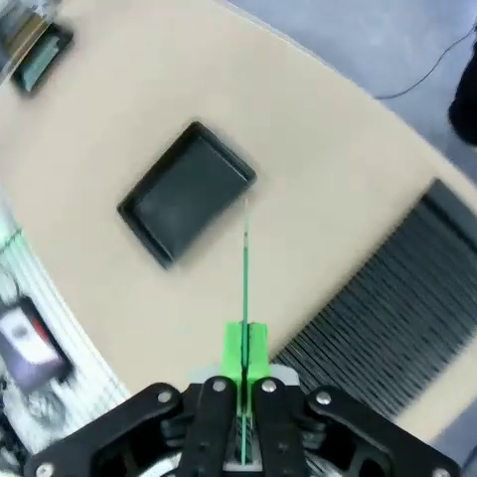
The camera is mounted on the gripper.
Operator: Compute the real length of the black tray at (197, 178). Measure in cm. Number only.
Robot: 18.9
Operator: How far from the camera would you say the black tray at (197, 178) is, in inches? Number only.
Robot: 21.1
